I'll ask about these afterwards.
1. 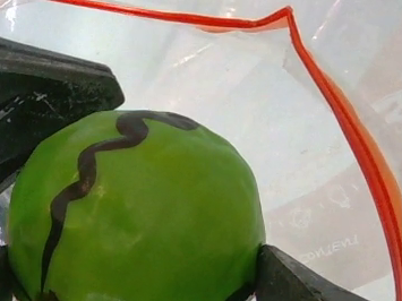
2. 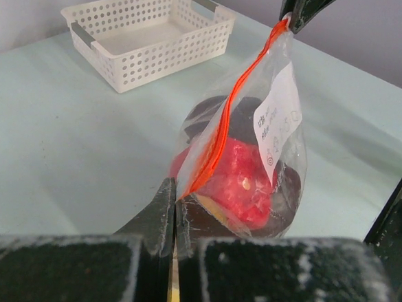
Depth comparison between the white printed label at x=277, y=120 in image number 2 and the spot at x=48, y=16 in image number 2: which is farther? spot at x=48, y=16 in image number 2
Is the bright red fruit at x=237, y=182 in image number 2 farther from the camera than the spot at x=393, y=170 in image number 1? nope
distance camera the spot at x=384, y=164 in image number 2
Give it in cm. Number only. 49.3
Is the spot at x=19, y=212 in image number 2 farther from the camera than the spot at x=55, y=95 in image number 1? yep
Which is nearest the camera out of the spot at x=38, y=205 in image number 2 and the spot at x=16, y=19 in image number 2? spot at x=38, y=205 in image number 2
